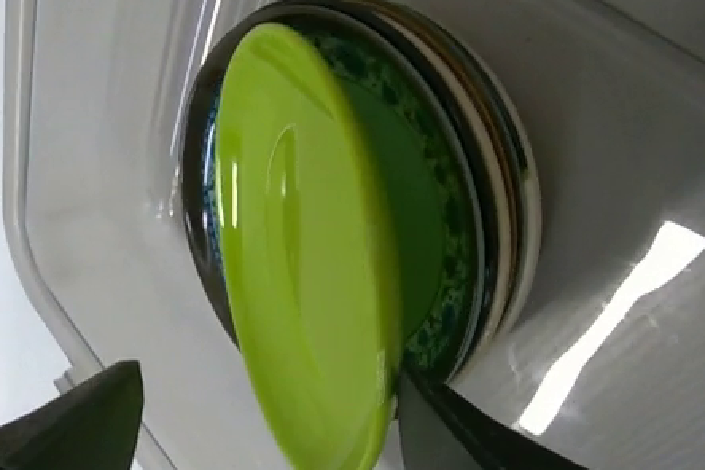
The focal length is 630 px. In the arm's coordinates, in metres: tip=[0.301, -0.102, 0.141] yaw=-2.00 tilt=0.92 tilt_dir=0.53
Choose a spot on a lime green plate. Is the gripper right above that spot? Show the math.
Lime green plate: pixel (306, 233)
Where the gripper would land: (353, 338)
Error right in the image ≈ -0.022 m
Error up in the image ≈ 0.023 m
Image right, in the arm's axes = (cos(yaw), sin(yaw)) = (cos(-2.00), sin(-2.00)) = (-0.416, -0.909)
Image up, in the arm's axes = (-sin(yaw), cos(yaw)) = (0.909, -0.416)
Move = error right · image right + error up · image up = -0.022 · (-0.416, -0.909) + 0.023 · (0.909, -0.416) = (0.030, 0.010) m
Target = tip + move = (0.301, -0.102) + (0.030, 0.010) = (0.331, -0.092) m
Distance to move = √(0.030² + 0.010²) = 0.032 m
Lined up (within 0.02 m)? 0.032 ≥ 0.02, so no
